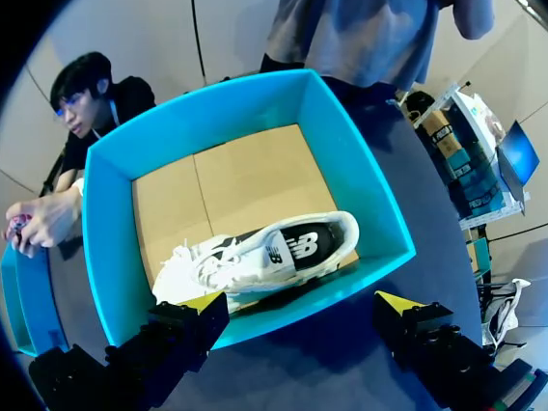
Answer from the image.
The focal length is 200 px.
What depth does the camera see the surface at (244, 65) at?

Roughly 51.1 in.

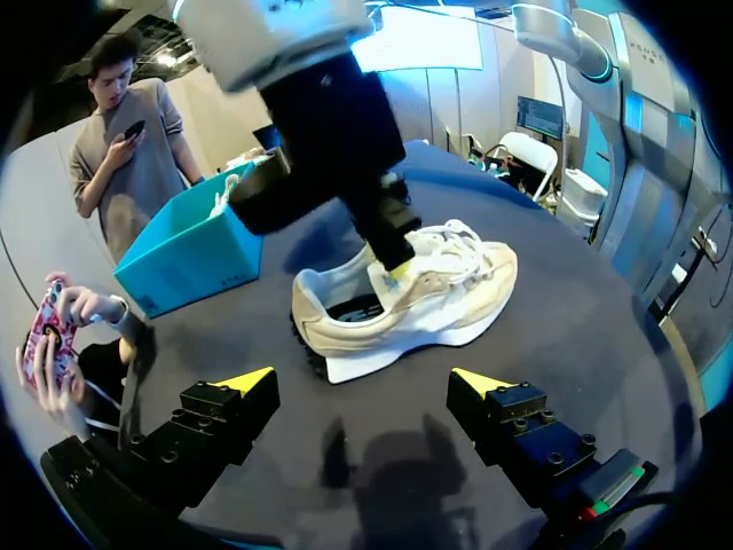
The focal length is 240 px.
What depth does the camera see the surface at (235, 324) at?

Roughly 13.2 in.

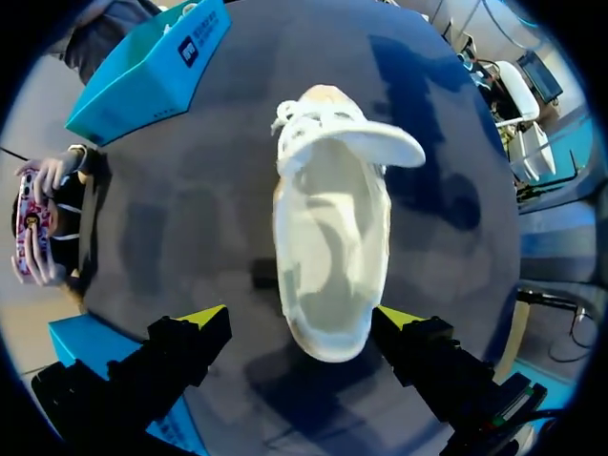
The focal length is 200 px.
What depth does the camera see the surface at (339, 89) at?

Roughly 10.3 in.

